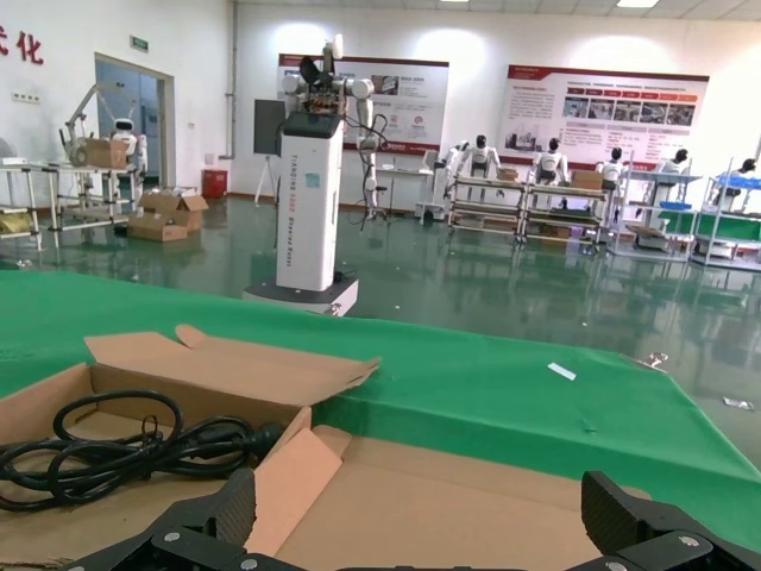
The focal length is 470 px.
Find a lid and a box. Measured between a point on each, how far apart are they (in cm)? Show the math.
Lid: pixel (268, 374), depth ≈ 56.8 cm
Box: pixel (585, 179), depth ≈ 575.8 cm
Offset across the image ≈ 303.2 cm
Depth offset = 575.8 - 56.8 = 519.0 cm
Total distance = √(offset across the image² + depth offset²) = √(303.2² + 519.0²) = 601.1 cm
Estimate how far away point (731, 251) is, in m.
5.286
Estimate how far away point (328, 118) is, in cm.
253.6
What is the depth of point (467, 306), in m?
3.472
